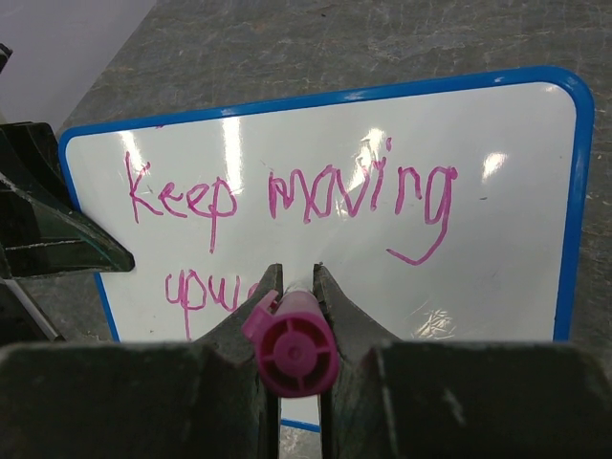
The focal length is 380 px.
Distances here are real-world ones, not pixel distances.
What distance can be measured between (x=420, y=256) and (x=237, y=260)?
0.108 metres

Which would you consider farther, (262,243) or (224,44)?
(224,44)

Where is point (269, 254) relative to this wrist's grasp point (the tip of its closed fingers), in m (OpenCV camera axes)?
(-0.018, -0.004, 0.071)

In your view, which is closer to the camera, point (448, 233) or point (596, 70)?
point (448, 233)

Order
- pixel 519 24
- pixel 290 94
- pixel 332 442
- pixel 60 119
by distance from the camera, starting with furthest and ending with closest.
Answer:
1. pixel 60 119
2. pixel 290 94
3. pixel 519 24
4. pixel 332 442

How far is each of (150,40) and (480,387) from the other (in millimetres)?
675

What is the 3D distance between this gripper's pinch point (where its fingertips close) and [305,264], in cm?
6.4

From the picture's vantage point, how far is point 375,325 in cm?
9.0

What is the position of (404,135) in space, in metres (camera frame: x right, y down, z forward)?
(0.047, -0.044, 0.174)

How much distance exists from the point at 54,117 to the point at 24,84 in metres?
0.060

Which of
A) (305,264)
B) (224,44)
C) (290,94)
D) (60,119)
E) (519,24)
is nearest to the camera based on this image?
(305,264)

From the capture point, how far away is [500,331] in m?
0.184

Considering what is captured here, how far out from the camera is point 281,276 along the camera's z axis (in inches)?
5.29

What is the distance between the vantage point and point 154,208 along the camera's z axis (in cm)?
24.0

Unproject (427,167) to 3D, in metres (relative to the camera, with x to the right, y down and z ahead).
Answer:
(0.058, -0.029, 0.175)

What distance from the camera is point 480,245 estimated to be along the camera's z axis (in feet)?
0.578

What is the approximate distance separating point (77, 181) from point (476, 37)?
14.27 inches

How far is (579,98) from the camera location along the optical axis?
0.479 feet

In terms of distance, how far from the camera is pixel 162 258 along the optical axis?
250 mm

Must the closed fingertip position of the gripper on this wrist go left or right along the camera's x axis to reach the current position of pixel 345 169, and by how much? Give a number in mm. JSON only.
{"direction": "right", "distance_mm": 23}

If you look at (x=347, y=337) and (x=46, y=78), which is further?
(x=46, y=78)

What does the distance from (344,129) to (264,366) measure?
139 millimetres

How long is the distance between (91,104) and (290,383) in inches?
25.08

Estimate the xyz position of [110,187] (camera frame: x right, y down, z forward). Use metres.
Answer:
(-0.129, -0.028, 0.247)

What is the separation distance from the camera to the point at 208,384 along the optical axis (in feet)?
0.138

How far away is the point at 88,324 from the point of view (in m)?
0.398

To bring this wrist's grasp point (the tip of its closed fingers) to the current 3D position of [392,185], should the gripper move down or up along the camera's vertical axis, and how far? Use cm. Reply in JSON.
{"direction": "up", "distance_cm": 4.0}
